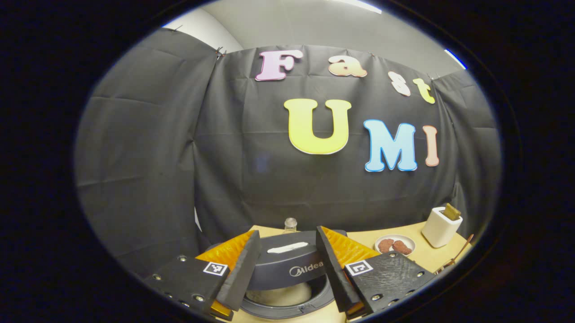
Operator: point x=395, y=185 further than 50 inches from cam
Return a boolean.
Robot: False
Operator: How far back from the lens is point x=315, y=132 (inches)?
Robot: 27.4 inches.
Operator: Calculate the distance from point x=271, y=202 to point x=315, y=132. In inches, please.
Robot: 18.4 inches.
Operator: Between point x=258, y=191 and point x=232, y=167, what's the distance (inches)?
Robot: 7.9 inches.
